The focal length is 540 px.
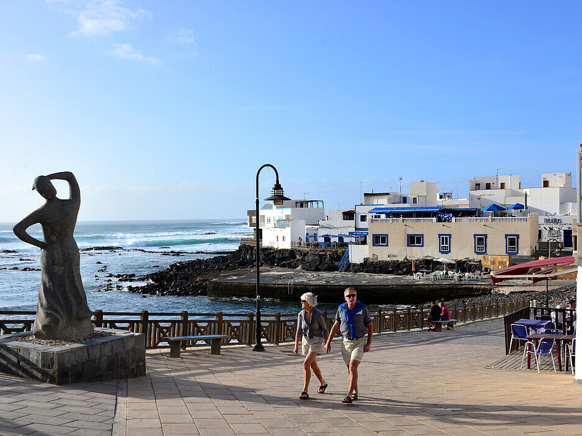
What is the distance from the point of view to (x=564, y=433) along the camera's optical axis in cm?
547

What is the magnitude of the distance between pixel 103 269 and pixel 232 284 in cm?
2833

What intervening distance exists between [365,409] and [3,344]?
18.2 ft

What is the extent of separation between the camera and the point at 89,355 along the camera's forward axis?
8.00 m

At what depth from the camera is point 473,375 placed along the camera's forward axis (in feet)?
31.3

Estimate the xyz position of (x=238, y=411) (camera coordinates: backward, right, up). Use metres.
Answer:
(-6.56, -0.64, -2.35)

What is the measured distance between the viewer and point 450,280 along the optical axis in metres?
41.2

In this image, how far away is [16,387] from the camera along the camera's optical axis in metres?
7.30

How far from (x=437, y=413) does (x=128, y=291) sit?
43.1m

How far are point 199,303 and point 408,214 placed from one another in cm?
2133

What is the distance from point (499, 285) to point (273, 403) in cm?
3507

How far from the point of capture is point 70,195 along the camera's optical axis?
918 centimetres

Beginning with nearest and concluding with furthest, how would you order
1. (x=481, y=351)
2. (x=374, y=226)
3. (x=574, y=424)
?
(x=574, y=424) → (x=481, y=351) → (x=374, y=226)

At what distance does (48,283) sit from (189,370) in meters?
2.78

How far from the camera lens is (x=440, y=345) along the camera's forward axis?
14.2 m

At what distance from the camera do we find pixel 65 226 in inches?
348

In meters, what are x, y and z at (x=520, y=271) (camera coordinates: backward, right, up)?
(-14.96, 6.28, -1.47)

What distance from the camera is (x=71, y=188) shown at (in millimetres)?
9194

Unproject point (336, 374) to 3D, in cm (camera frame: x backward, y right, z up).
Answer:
(-942, 79, -273)

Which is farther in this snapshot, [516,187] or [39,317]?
[516,187]

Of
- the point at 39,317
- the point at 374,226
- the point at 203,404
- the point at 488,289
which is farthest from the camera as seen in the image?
the point at 374,226

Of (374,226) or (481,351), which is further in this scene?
(374,226)

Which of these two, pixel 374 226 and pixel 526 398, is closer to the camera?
pixel 526 398
